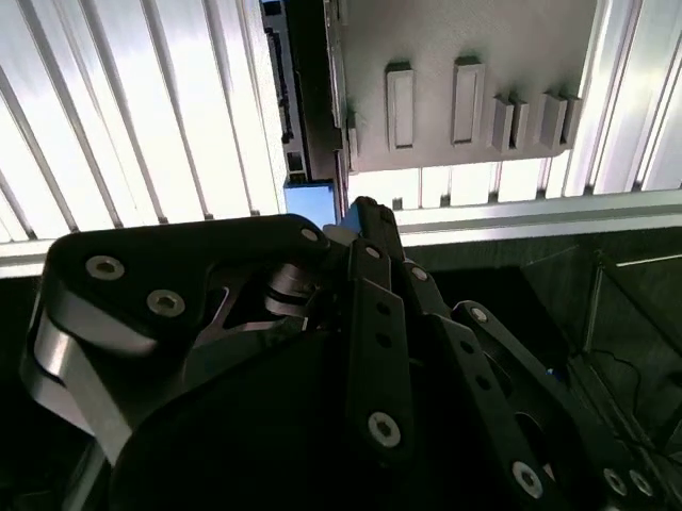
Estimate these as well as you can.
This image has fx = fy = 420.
the rectangular socket near (x=470, y=71) overall length	0.057 m.
the rectangular socket near (x=470, y=71) grasp width	0.020 m.
